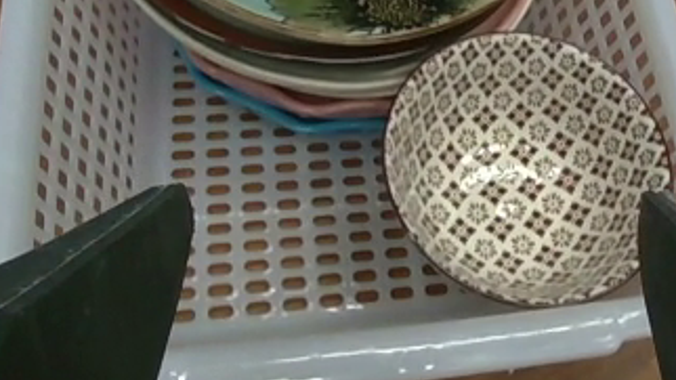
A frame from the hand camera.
Input: relative to the small patterned bowl @ (x=523, y=152), is the white lattice bin @ (x=309, y=297) left or right in the picture? Format: JSON
Output: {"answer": "left"}
Input: Which way does the small patterned bowl @ (x=523, y=152) have to go in the picture to reach the white lattice bin @ (x=309, y=297)? Up or down? Format: JSON
Output: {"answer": "down"}
Input: Picture the gripper moving 250mm forward the way it points: would its fingertips end up past the small patterned bowl @ (x=523, y=152)? Format: JSON
Output: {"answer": true}
